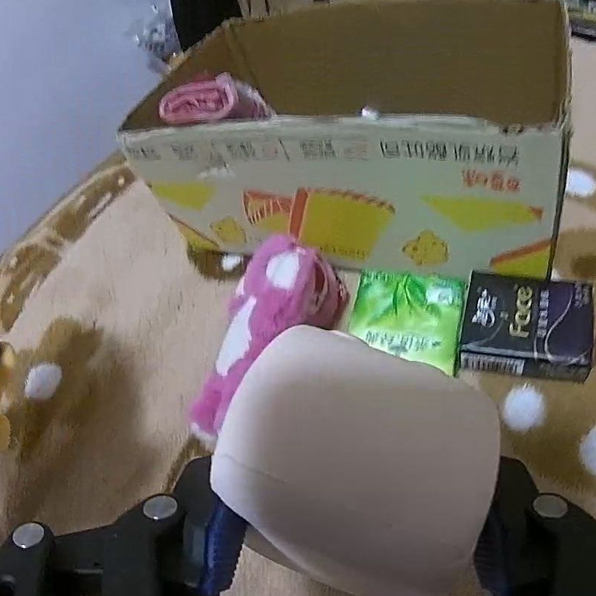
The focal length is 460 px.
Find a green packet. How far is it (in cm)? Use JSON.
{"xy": [404, 314], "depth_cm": 21.5}
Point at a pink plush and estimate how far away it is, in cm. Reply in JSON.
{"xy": [287, 284], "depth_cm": 20.6}
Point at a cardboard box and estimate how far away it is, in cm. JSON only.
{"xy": [450, 182], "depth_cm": 18.7}
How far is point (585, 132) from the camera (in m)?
0.31
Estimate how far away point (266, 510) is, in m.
0.07
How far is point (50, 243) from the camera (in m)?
0.40
